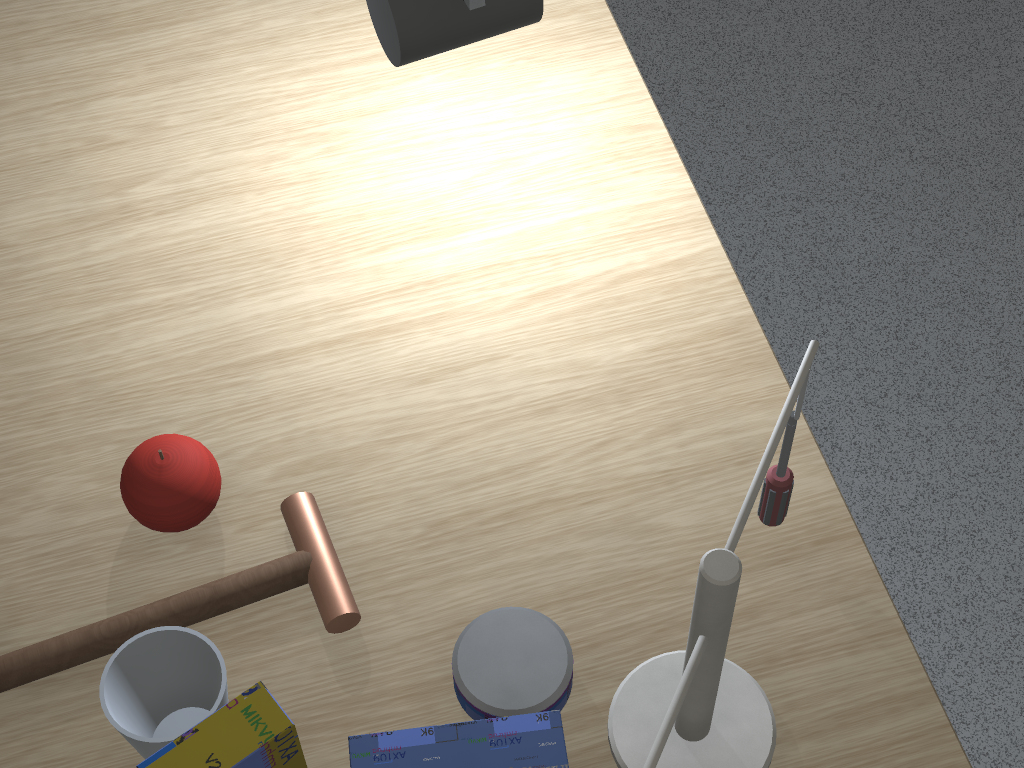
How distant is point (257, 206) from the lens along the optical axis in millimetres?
1443

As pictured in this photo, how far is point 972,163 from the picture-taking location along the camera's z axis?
2.721 meters

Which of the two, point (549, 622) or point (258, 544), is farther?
point (258, 544)

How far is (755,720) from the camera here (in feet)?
3.751

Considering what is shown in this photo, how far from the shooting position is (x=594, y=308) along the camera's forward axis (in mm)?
1372

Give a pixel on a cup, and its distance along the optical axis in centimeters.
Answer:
(162, 686), 113.9 centimeters

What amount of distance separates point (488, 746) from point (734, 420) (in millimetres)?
368

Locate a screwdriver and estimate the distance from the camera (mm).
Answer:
(778, 483), 1162 mm

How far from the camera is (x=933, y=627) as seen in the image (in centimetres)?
223.3

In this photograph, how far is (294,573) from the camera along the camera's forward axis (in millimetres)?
1206

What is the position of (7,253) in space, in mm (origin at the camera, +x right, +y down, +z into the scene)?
(-433, -112, 1416)

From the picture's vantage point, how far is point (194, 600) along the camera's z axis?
1.191 meters

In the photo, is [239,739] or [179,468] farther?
[179,468]

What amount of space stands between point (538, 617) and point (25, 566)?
39.1 centimetres

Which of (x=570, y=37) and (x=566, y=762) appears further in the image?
(x=570, y=37)

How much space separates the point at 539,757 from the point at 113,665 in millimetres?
286

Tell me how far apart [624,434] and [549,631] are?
0.663 ft

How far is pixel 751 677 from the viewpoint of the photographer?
45.83 inches

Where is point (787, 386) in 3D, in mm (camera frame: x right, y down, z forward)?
(221, 2, 1323)
